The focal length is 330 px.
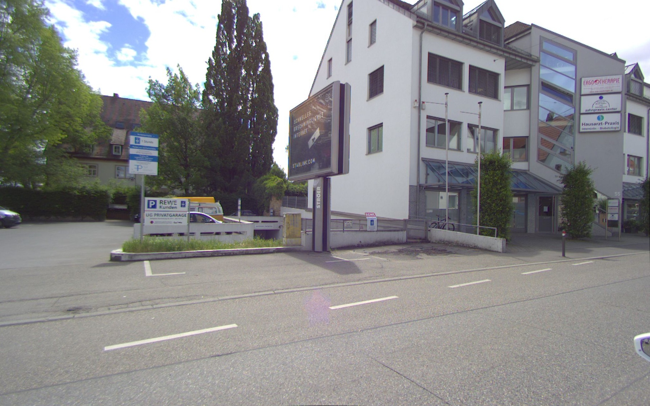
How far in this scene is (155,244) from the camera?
380 inches

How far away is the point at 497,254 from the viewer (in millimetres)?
10827

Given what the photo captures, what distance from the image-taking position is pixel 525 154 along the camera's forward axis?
21.3 m

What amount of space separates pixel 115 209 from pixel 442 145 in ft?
116

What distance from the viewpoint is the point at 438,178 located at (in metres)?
17.7

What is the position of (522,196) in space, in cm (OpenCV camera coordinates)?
(1268, -60, 2169)

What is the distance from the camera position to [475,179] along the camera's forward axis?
523 inches

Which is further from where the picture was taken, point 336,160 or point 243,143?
point 243,143

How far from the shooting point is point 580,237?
17430 millimetres

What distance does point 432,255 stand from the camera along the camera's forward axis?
1050 cm

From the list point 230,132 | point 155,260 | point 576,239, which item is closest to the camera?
point 155,260

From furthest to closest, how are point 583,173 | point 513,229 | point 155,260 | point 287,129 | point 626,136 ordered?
point 626,136 > point 513,229 > point 583,173 > point 287,129 > point 155,260

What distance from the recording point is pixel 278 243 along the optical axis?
38.6 feet

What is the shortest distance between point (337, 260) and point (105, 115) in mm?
60238

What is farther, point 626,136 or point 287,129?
point 626,136

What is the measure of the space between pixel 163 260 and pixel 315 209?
4.89 m

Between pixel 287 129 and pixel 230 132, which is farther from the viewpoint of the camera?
pixel 230 132

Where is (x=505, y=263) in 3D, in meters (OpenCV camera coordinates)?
(5.07, 1.59, 9.47)

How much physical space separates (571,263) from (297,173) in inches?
359

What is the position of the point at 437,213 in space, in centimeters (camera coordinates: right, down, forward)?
(604, 41, 1829)

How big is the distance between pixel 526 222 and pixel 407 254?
14527 millimetres

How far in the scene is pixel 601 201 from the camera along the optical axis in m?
18.2

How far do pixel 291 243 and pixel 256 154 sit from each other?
103 ft
